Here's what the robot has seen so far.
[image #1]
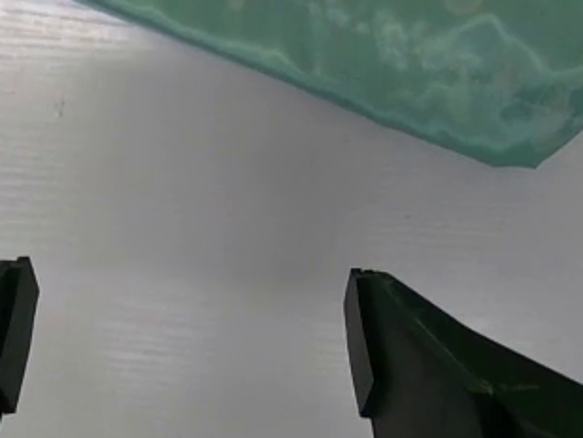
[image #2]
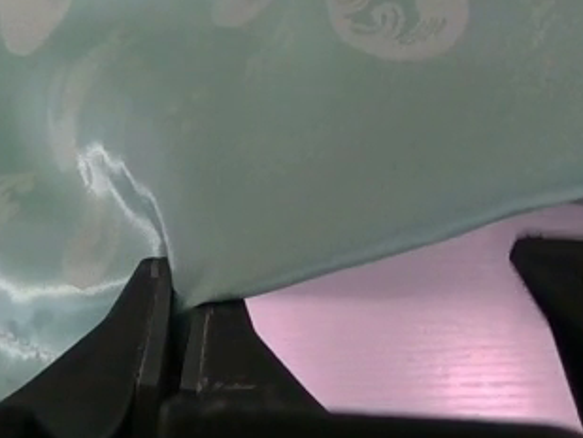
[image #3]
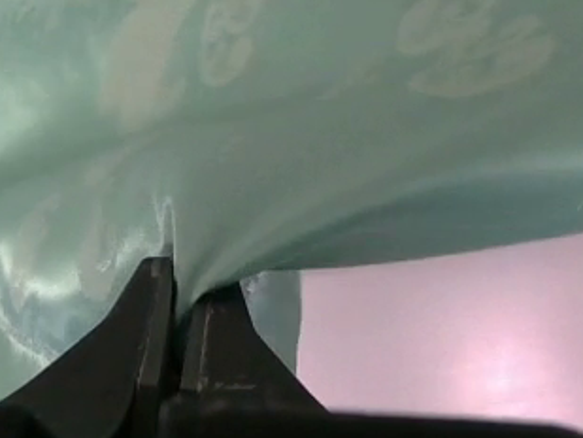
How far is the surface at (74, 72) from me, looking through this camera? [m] 0.293
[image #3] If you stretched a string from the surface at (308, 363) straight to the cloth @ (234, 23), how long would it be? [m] 0.158
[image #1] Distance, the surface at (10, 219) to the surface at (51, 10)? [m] 0.088
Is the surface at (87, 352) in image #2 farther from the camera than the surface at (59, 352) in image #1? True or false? False.
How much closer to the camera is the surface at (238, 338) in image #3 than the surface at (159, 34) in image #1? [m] 0.186
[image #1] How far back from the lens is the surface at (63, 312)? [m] 0.315
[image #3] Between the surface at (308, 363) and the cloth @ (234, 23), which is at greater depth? surface at (308, 363)
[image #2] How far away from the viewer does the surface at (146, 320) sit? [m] 0.109
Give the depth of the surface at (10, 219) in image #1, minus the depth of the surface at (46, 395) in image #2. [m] 0.220
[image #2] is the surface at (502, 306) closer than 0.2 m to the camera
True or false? False.
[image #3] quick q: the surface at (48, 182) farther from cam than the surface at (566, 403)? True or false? False.
